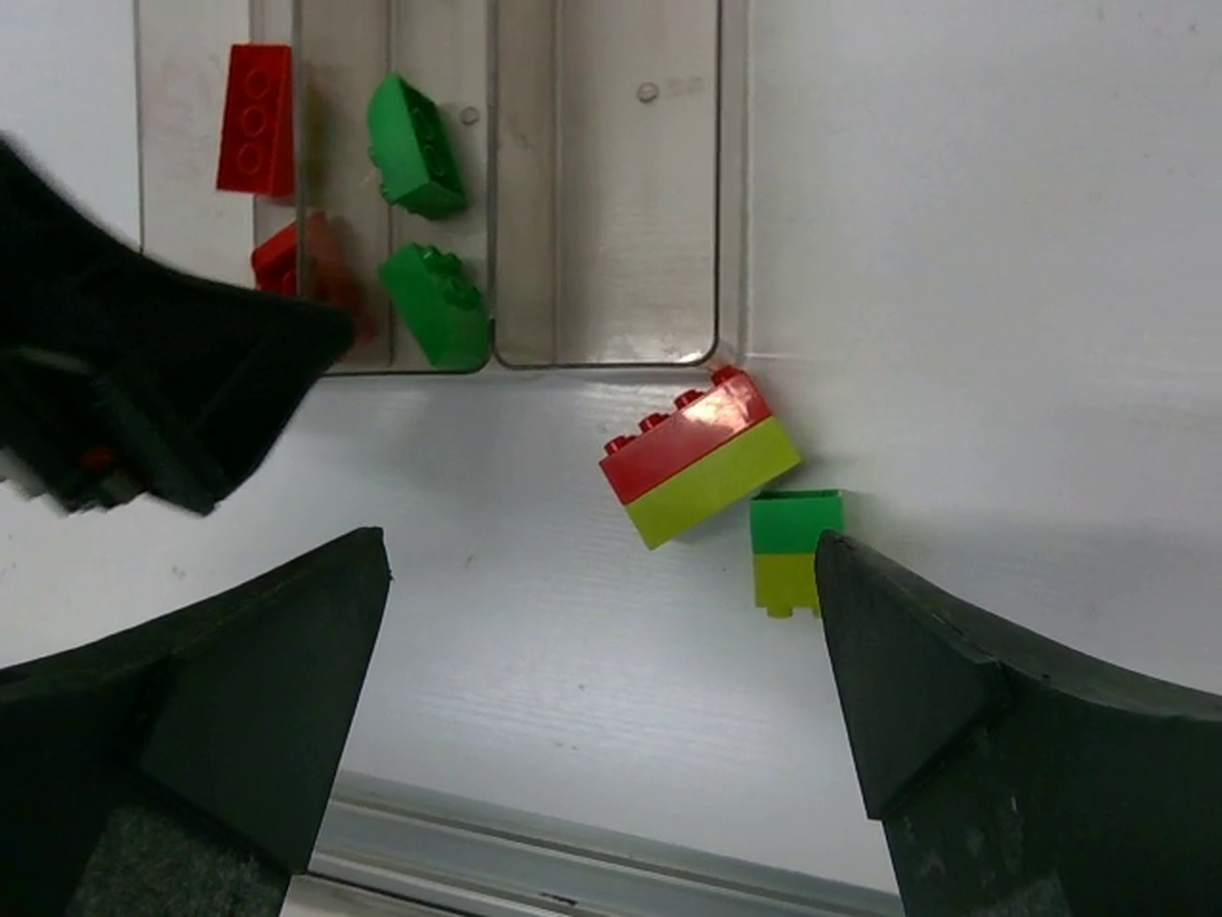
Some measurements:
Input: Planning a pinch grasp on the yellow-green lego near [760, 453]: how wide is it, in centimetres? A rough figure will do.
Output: 2 centimetres.
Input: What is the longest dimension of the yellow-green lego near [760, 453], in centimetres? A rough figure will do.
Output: 6 centimetres.
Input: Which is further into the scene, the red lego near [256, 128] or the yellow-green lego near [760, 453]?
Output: The red lego.
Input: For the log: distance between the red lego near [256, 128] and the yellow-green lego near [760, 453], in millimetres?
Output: 262 millimetres.
